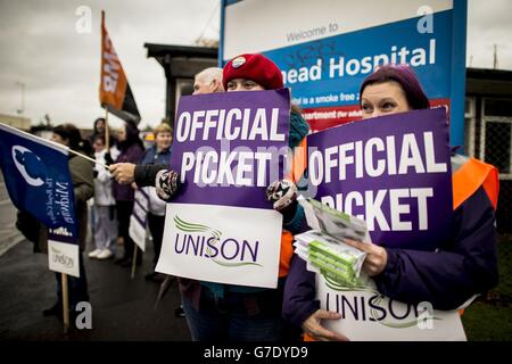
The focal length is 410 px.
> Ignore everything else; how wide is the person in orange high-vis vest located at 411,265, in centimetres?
Roughly 54.6 centimetres
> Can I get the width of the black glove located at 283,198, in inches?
Roughly 3.2 inches
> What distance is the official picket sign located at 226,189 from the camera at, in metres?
Roughly 1.394 metres
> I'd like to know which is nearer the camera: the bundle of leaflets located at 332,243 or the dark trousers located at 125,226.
The bundle of leaflets
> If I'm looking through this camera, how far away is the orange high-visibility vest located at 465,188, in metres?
Roughly 1.126 metres
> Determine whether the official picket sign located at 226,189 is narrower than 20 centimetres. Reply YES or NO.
NO
